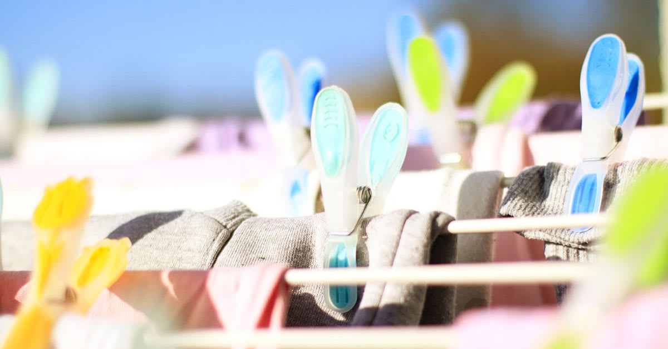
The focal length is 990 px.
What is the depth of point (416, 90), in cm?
43.4
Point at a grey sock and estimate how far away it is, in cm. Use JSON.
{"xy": [371, 252], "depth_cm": 33.9}
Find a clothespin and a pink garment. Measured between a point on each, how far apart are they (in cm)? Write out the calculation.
Clothespin: at (353, 176), depth ~ 34.7 cm
Pink garment: at (182, 296), depth ~ 32.1 cm
Difference in the image plane ~ 6.8 cm
Depth difference = 34.7 - 32.1 = 2.6 cm
Total distance = sqrt(difference in the image plane**2 + depth difference**2) = sqrt(6.8**2 + 2.6**2) = 7.3 cm
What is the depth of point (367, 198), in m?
0.350
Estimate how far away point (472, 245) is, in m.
0.381
